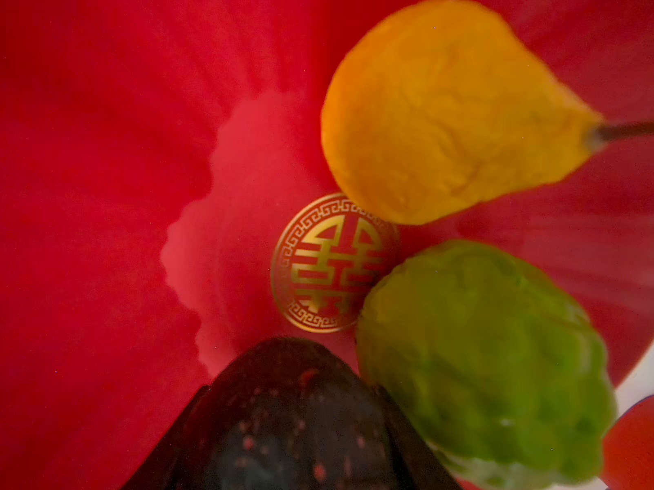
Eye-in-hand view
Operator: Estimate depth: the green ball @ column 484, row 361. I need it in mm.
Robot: 79 millimetres
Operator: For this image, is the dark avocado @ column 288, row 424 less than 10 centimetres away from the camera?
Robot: Yep
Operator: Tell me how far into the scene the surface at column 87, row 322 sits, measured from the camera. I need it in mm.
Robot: 71 millimetres
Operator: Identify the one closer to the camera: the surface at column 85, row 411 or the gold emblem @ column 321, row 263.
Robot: The surface at column 85, row 411
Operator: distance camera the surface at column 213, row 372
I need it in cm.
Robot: 11.1 centimetres
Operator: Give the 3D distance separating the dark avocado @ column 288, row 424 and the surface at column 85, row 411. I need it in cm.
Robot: 6.5 centimetres
